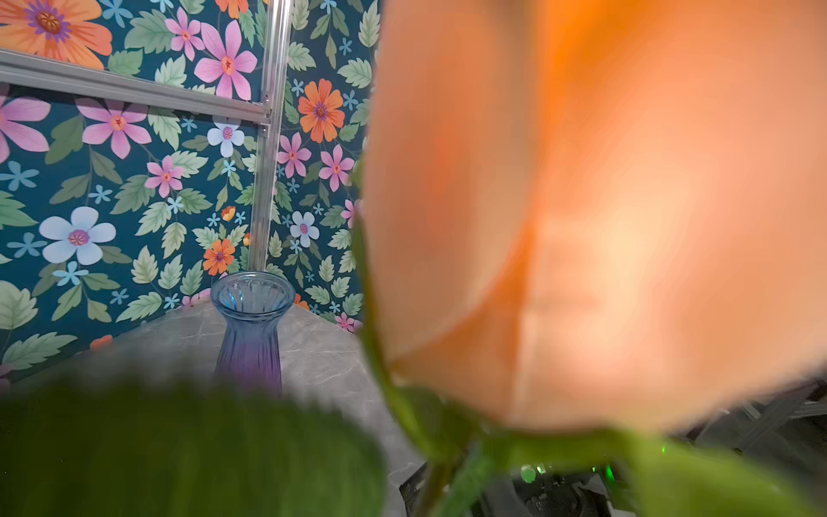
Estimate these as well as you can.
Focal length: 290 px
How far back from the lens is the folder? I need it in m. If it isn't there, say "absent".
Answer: absent
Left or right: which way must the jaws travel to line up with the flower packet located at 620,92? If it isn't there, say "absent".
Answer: absent
Does the photo show a blue-to-purple vase?
Answer: Yes.
